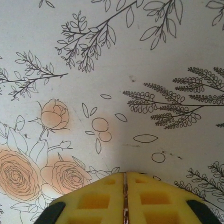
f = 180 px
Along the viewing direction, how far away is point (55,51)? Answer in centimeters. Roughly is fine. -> approx. 9 centimeters
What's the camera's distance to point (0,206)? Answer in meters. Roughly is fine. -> approx. 0.14 meters
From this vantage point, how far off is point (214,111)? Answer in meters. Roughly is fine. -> approx. 0.07 meters
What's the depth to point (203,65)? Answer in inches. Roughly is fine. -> approx. 3 inches
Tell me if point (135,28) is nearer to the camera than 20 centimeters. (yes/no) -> yes
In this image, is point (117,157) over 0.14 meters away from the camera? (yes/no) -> no
